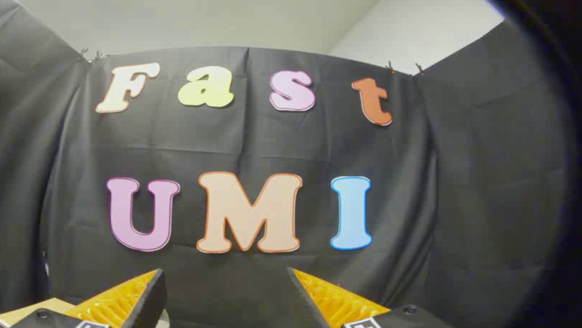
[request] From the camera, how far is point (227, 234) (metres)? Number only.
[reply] 0.703
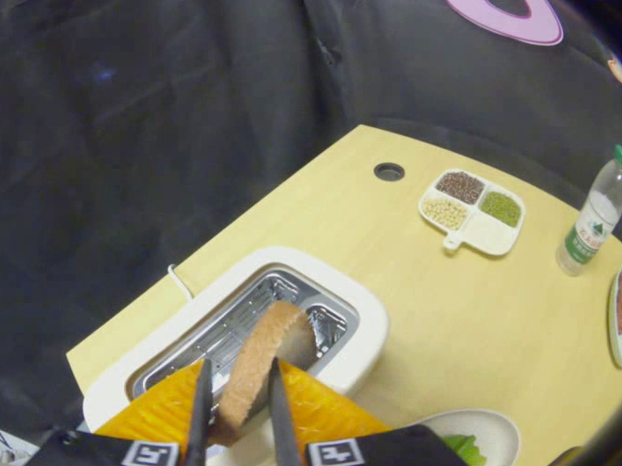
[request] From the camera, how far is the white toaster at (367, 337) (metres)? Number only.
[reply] 0.146
